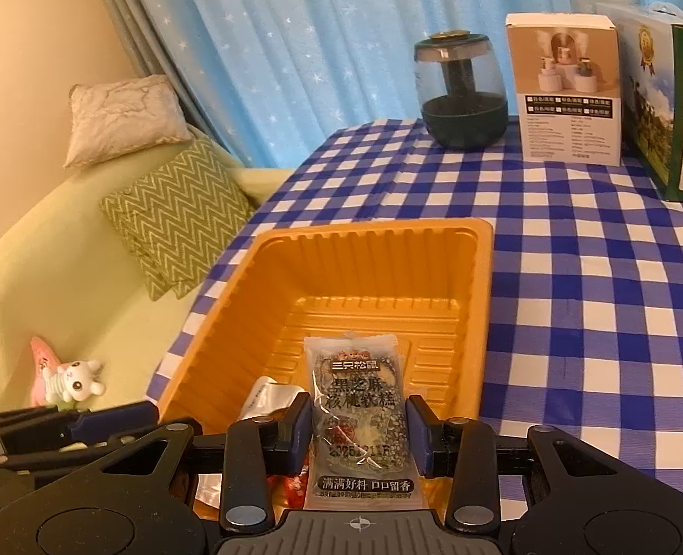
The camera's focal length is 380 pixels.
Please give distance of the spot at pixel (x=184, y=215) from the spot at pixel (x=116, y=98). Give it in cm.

It's about 54.6 centimeters.

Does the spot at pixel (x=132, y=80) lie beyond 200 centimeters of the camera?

no

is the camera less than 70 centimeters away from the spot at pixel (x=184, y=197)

no

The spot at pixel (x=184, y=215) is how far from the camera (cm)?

About 109.6 centimeters from the camera.

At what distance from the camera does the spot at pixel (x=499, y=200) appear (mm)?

Somewhere near 403 millimeters.

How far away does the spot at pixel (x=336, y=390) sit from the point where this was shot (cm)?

Around 13.7 centimeters.

